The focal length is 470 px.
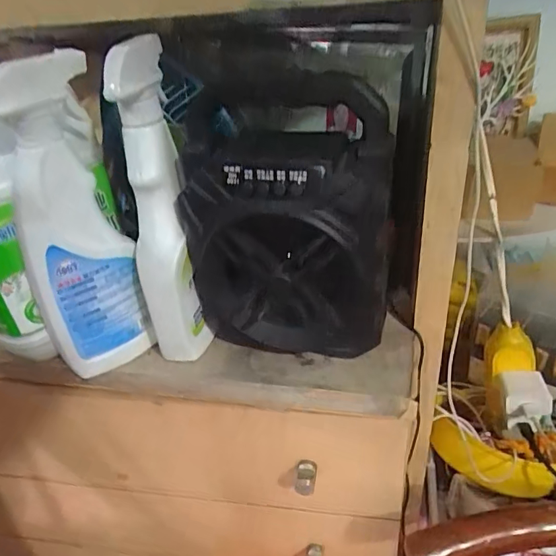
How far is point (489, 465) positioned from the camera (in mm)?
556

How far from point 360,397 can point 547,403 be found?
298mm

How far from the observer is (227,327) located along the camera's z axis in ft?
1.355

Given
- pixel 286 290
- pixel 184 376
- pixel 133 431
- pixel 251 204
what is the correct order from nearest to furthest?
pixel 251 204 < pixel 286 290 < pixel 184 376 < pixel 133 431

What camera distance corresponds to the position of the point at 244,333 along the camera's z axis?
407 millimetres

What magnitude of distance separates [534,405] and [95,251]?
1.665ft

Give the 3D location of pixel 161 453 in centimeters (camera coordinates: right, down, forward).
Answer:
(-12.1, 18.3, 48.6)

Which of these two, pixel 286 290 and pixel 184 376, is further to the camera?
pixel 184 376

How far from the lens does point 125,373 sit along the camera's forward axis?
1.403ft

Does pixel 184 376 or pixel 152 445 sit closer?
pixel 184 376

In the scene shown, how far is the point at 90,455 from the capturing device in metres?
0.511

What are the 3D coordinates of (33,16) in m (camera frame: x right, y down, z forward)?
(-0.184, -0.197, 0.351)

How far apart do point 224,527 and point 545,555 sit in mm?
353

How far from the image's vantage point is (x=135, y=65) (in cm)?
32.7

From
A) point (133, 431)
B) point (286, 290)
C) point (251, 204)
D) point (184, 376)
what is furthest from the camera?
point (133, 431)

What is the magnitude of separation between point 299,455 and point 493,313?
14.68 inches

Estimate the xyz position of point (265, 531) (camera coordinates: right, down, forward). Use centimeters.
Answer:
(-1.5, 28.7, 52.7)

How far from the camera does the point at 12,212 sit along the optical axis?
34.6 cm

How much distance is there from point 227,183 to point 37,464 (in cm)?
42.1

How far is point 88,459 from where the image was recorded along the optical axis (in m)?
0.514

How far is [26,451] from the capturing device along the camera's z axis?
1.728 ft

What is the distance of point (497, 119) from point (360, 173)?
1.588 feet

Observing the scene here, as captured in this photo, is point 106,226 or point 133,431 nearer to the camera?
point 106,226
